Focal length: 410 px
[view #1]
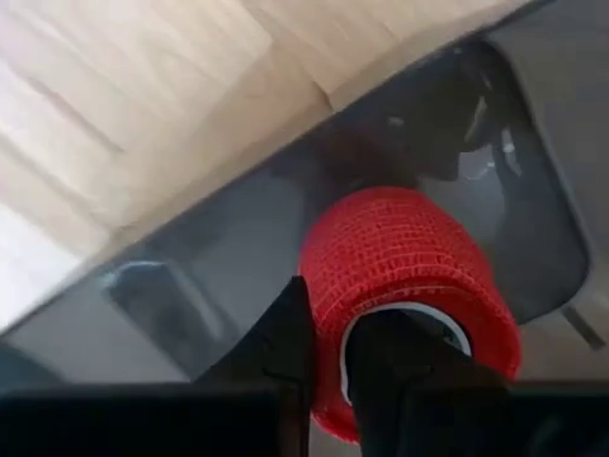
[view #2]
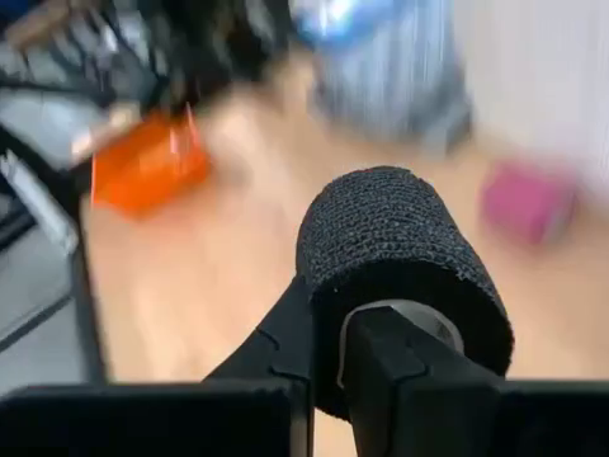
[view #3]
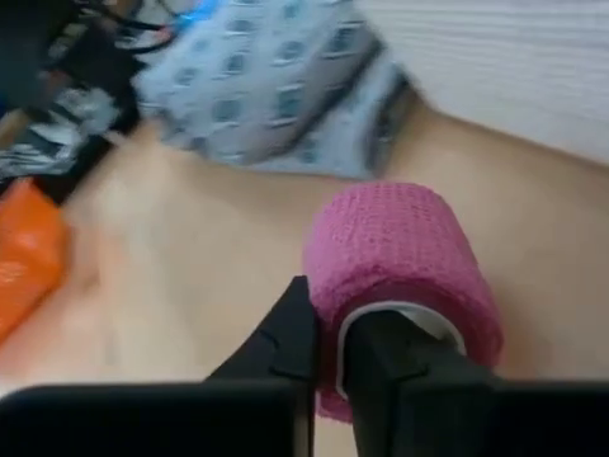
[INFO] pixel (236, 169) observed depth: 10.4 inches.
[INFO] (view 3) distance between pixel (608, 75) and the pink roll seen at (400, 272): 2.3 inches.
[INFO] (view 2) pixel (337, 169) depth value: 17.8 inches.
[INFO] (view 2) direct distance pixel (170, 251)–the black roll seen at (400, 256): 16.8 inches.
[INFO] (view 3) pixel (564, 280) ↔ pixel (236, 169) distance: 7.7 inches.
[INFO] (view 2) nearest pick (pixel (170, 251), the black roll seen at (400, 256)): The black roll seen at (400, 256).
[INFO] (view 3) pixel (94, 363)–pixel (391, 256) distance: 9.0 inches.
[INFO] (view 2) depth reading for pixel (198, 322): 15.8 inches.
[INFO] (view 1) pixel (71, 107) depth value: 5.6 inches.
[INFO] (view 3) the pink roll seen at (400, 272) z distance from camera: 3.1 inches.
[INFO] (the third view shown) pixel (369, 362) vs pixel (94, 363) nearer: Pixel (369, 362).
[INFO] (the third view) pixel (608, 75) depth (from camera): 3.3 inches.
